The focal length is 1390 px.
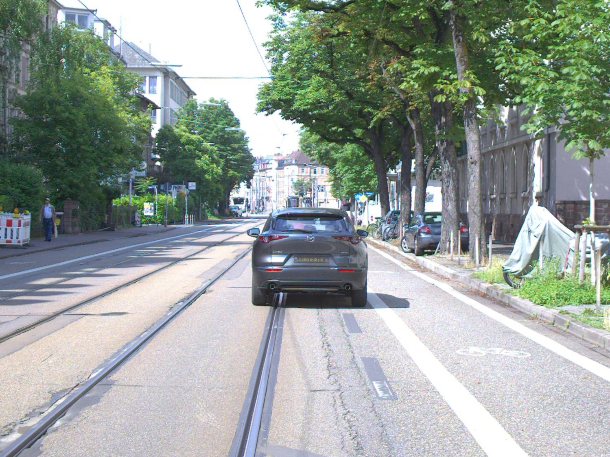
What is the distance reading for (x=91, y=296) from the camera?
2356 centimetres

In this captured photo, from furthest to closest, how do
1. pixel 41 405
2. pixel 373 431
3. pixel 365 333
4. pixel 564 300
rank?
pixel 564 300
pixel 365 333
pixel 41 405
pixel 373 431

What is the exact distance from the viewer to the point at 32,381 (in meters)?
12.1

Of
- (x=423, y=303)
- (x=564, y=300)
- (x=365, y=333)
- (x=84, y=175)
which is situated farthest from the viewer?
(x=84, y=175)

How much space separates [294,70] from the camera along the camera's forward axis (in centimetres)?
7126

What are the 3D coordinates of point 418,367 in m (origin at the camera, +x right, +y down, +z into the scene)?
(1.12, 1.36, 13.73)

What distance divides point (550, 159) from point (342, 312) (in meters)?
31.6

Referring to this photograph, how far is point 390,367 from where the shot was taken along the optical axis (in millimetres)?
13529

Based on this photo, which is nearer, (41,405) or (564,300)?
(41,405)

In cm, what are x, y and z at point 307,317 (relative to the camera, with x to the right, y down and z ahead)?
(3, 124, 1964)

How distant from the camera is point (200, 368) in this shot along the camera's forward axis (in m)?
13.3

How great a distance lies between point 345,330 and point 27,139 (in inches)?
2308

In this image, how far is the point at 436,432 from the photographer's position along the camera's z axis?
958cm

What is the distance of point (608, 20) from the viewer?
2261 centimetres

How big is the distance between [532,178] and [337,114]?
1950cm

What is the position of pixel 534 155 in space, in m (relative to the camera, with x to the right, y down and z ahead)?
(8.93, -2.81, 54.18)

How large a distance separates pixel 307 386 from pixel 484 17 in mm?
25090

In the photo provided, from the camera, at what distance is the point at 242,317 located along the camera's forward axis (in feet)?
63.8

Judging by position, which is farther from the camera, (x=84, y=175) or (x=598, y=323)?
(x=84, y=175)

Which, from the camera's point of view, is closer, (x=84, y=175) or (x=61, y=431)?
(x=61, y=431)

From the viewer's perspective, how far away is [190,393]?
1138cm

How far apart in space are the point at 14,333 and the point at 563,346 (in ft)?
21.4

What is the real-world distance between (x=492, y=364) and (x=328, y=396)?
343 cm
